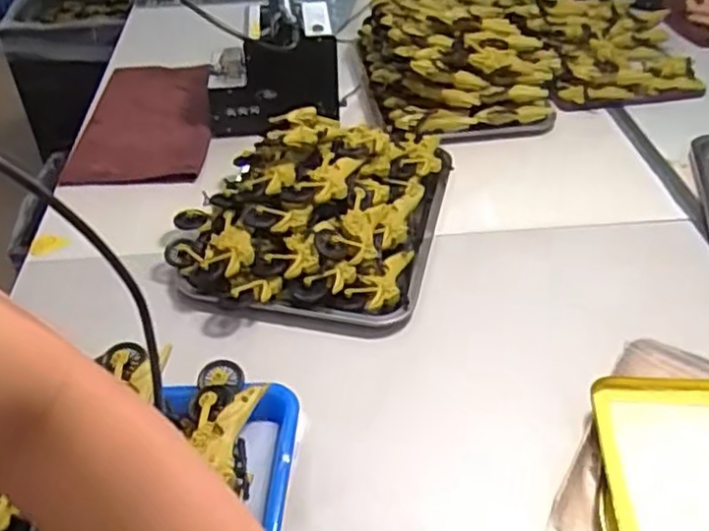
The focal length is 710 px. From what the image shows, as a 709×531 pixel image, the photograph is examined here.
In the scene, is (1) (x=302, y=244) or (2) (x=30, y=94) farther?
(2) (x=30, y=94)

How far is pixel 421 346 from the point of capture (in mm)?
711

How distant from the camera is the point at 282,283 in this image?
724mm

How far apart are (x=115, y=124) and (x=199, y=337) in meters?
0.47

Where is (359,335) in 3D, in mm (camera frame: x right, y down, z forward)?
(5, 71, 714)

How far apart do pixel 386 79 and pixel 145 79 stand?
16.84 inches

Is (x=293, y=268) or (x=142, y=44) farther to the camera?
(x=142, y=44)

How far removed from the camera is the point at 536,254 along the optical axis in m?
0.81

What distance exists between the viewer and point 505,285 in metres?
0.77

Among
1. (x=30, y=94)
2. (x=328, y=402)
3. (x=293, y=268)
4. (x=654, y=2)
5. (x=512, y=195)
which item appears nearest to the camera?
(x=328, y=402)

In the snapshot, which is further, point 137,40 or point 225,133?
point 137,40

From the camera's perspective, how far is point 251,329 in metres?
0.73

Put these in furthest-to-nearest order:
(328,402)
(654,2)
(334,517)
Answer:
(654,2) → (328,402) → (334,517)

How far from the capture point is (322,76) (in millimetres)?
987

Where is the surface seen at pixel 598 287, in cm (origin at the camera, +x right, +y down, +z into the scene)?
(25.4, 2.3, 74.2)

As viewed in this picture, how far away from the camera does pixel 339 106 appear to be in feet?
3.36

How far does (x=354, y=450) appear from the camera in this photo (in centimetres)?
60.7

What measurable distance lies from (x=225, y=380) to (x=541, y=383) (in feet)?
0.95

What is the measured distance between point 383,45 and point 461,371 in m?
0.58

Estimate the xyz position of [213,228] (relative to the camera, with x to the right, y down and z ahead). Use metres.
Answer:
(-0.160, -0.042, 0.800)

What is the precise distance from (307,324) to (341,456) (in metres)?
0.16

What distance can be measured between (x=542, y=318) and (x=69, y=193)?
2.067 ft

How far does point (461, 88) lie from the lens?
3.132ft
